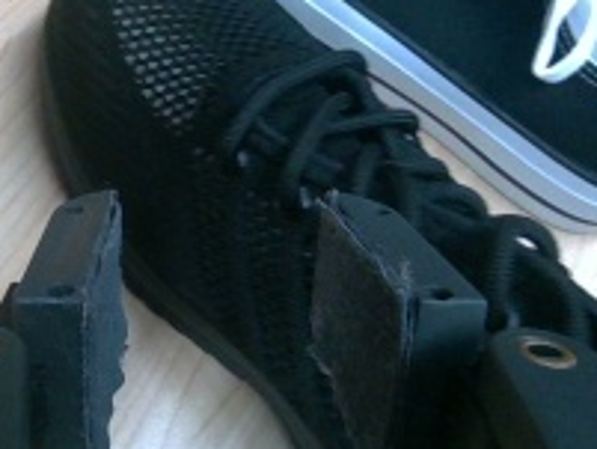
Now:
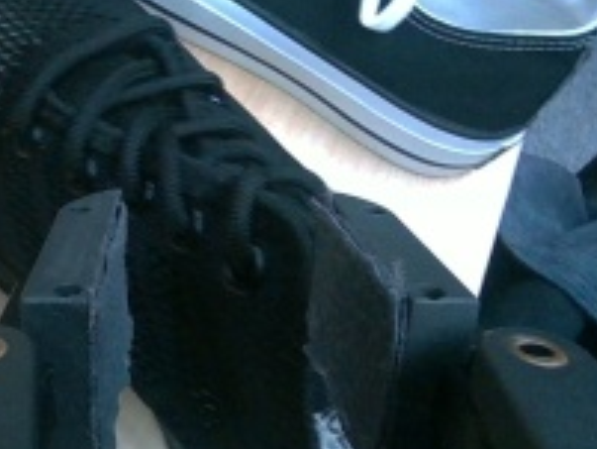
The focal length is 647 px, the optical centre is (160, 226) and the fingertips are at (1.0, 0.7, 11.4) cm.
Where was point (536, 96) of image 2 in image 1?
out of view
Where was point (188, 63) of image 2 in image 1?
[377, 101]
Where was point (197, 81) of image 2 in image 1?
[395, 120]
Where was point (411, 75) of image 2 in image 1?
[576, 130]
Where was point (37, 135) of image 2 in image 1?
[242, 159]
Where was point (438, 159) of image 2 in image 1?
[584, 215]
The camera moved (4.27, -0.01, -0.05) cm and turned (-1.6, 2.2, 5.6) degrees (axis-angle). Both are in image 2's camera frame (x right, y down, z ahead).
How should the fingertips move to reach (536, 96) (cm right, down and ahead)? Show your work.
Match in image 1: out of view, so can't triangulate
Depth by eye ≈ 23.0 cm
Right of the camera ≈ 13.5 cm
Down from the camera ≈ -4.7 cm
From the fingertips = (right, down, depth) - fingertips = (13.5, -4.7, 23.0) - (1.0, 0.7, 11.4) = (12.5, -5.4, 11.6) cm
Between the fingers? no
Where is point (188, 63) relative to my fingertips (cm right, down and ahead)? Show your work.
Match in image 1: (377, 101)
Lens distortion: small
Without the rotation = (377, 101) rotated by (1.6, -2.2, -5.6) degrees = (337, 64)
Shift in x = 337 - 188 = 149 px
Pixels from centre = 337 - 160 = 177 px
Depth = (focal length * move right - pixels from centre * move ahead) / shift = (647 * 4.27 - 177 * (-0.05)) / 149 = (2762.69 - (-8.85)) / 149 = 2771.54 / 149 = 18.6 cm
Right of the camera = (x - centre x) * depth / focal length = (188 - 160) * 18.6 / 647 = 0.8 cm
Down from the camera = (y - centre y) * depth / focal length = (63 - 226) * 18.6 / 647 = -4.7 cm
From the fingertips = (right, down, depth) - fingertips = (0.8, -4.7, 18.6) - (1.0, 0.7, 11.4) = (-0.2, -5.4, 7.2) cm
Between the fingers? no
